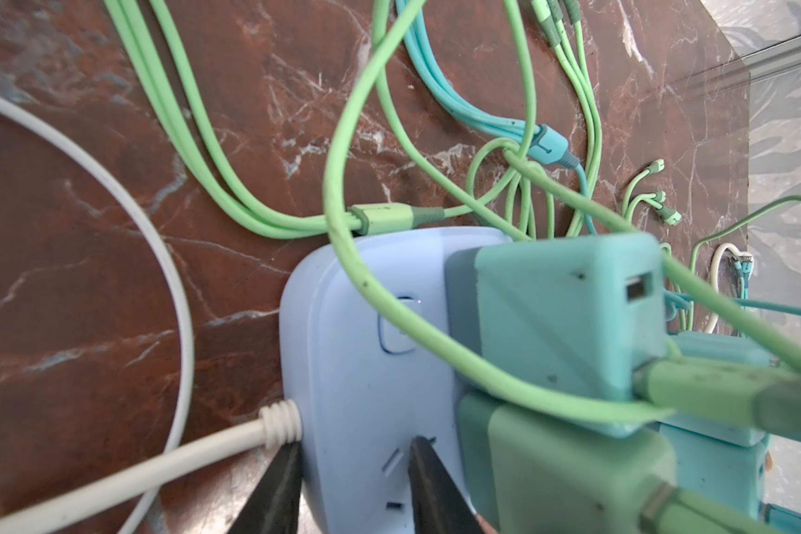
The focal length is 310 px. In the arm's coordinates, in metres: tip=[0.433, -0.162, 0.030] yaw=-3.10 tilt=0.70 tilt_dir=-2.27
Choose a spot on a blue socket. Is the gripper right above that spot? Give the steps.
Blue socket: at (331, 362)
Spot straight below the gripper: (352, 459)
Gap right in the image ~ -0.011 m
Gap up in the image ~ 0.029 m
Image right, in the arm's axes = (cos(yaw), sin(yaw)) = (cos(-3.10), sin(-3.10)) = (-0.999, -0.042)
Image up, in the arm's axes = (-sin(yaw), cos(yaw)) = (0.042, -0.999)
Move = gap right * image right + gap up * image up = -0.011 * (-0.999, -0.042) + 0.029 * (0.042, -0.999) = (0.012, -0.029) m
New position = tip + move = (0.433, -0.162) + (0.012, -0.029) = (0.445, -0.191) m
Distance to move = sqrt(0.012**2 + (-0.029)**2) = 0.031 m
Lined up (within 0.02 m)? 0.031 >= 0.02, so no
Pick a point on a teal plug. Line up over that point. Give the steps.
Teal plug: at (558, 309)
Spot straight below the gripper: (352, 459)
Gap right in the image ~ 0.027 m
Gap up in the image ~ 0.043 m
Image right, in the arm's axes = (cos(yaw), sin(yaw)) = (cos(-3.10), sin(-3.10)) = (-0.999, -0.042)
Image up, in the arm's axes = (-sin(yaw), cos(yaw)) = (0.042, -0.999)
Move = gap right * image right + gap up * image up = 0.027 * (-0.999, -0.042) + 0.043 * (0.042, -0.999) = (-0.025, -0.044) m
New position = tip + move = (0.433, -0.162) + (-0.025, -0.044) = (0.408, -0.206) m
Distance to move = sqrt((-0.025)**2 + (-0.044)**2) = 0.051 m
Already lined up (within 0.02 m)? 0.051 >= 0.02, so no
